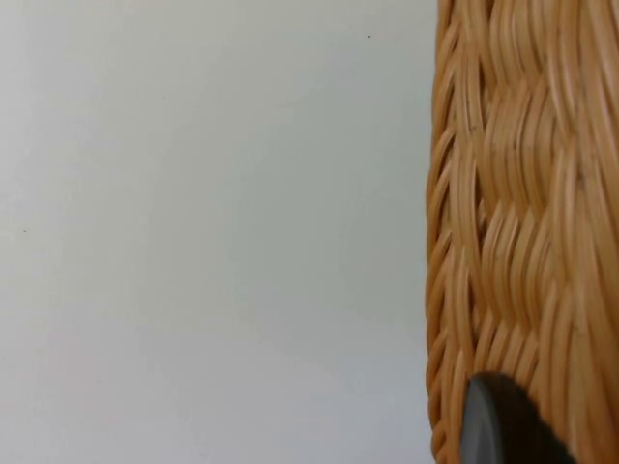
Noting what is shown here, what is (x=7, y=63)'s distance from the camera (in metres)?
0.231

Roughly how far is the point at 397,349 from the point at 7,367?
6.55 inches

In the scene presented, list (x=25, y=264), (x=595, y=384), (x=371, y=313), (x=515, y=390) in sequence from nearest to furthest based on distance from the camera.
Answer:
1. (x=595, y=384)
2. (x=515, y=390)
3. (x=25, y=264)
4. (x=371, y=313)

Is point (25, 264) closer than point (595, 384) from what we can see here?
No

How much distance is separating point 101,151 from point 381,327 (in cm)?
14.6

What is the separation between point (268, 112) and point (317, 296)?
85 mm

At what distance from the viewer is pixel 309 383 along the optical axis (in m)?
0.270

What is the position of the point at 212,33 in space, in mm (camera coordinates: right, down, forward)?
(-42, -88, 252)

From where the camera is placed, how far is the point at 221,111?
0.834 feet

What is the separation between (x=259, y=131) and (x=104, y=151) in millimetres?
64

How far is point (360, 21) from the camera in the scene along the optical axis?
27.0cm

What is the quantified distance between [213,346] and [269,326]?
0.085 feet

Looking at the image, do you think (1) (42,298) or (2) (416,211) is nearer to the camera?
(1) (42,298)

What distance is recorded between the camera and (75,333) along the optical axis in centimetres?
24.1

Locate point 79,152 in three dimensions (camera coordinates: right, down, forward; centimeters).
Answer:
(-9.3, -3.6, 23.9)

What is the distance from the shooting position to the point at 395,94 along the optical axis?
276 mm

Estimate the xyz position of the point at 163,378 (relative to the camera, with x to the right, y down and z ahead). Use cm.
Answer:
(-6.3, 5.7, 25.2)

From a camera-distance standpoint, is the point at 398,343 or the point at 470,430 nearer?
the point at 470,430

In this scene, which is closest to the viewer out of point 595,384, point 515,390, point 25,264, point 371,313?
point 595,384

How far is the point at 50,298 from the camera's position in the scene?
238 mm

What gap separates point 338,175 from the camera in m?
0.270

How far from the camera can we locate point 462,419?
0.376 ft

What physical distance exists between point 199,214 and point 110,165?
0.040m
